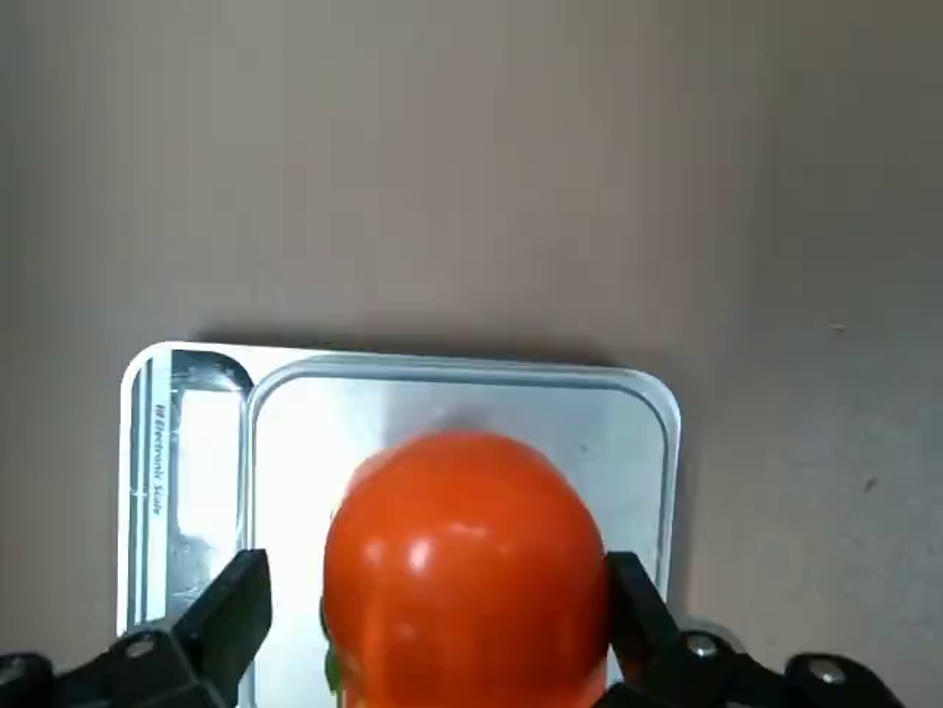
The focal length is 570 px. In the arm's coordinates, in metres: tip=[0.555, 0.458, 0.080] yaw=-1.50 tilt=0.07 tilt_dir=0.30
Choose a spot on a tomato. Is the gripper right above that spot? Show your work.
Tomato: at (464, 575)
Going straight down, the gripper lands at: (442, 556)
Gap right in the picture ≈ 0.008 m
Gap up in the picture ≈ 0.011 m (as if seen from straight overhead; perspective puts the point's pixel below the landing spot)
Picture right, in the arm's axes = (cos(yaw), sin(yaw)) = (cos(-1.50), sin(-1.50)) = (0.071, -0.997)
Picture up, in the arm's axes = (-sin(yaw), cos(yaw)) = (0.997, 0.071)
Move = gap right × picture right + gap up × picture up = 0.008 × (0.071, -0.997) + 0.011 × (0.997, 0.071) = (0.012, -0.007) m
New position = tip + move = (0.555, 0.458) + (0.012, -0.007) = (0.567, 0.451) m
Distance to move = √(0.012² + (-0.007)²) = 0.014 m
Lined up (within 0.02 m)? 0.014 < 0.02, so yes
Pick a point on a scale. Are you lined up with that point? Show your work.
Scale: at (301, 457)
Going straight down, the gripper lands at: (442, 556)
Gap right in the picture ≈ -0.051 m
Gap up in the picture ≈ 0.019 m
Picture right, in the arm's axes = (cos(yaw), sin(yaw)) = (cos(-1.50), sin(-1.50)) = (0.071, -0.997)
Picture up, in the arm's axes = (-sin(yaw), cos(yaw)) = (0.997, 0.071)
Move = gap right × picture right + gap up × picture up = -0.051 × (0.071, -0.997) + 0.019 × (0.997, 0.071) = (0.015, 0.052) m
New position = tip + move = (0.555, 0.458) + (0.015, 0.052) = (0.570, 0.510) m
Distance to move = √(0.015² + 0.052²) = 0.054 m
Lined up (within 0.02 m)? 0.054 ≥ 0.02, so no
